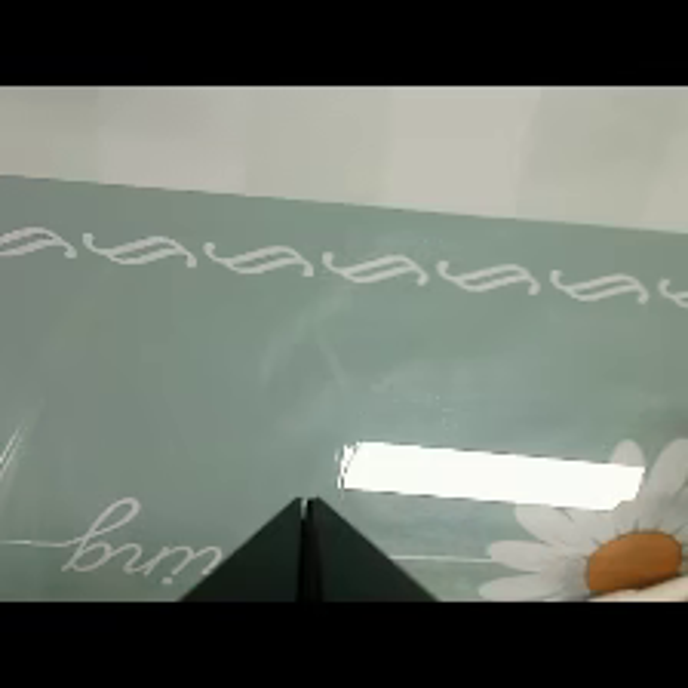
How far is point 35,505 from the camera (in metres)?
0.279

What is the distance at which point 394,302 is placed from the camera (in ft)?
0.798

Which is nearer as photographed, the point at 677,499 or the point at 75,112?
the point at 75,112

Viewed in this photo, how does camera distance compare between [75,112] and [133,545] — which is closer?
[75,112]

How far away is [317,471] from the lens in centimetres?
27.9

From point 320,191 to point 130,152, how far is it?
5.9cm

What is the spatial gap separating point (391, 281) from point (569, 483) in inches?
4.78

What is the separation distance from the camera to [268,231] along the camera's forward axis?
0.227 meters

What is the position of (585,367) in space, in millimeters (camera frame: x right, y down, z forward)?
(106, -6, 261)

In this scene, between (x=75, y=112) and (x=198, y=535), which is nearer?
(x=75, y=112)

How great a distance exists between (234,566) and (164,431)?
125 mm

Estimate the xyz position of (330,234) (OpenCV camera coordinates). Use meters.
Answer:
(0.010, -0.048, 0.229)

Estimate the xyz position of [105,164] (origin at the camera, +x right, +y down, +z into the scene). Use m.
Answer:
(-0.058, -0.066, 0.212)

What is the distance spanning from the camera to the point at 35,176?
0.699 ft

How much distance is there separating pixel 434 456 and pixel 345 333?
0.220 feet

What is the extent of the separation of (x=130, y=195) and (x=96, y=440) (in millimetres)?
96

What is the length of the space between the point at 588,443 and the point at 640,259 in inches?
3.03

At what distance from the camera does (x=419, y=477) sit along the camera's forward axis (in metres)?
0.284

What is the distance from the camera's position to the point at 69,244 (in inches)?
8.85

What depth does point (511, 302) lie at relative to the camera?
0.246 metres

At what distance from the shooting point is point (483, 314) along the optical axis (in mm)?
248
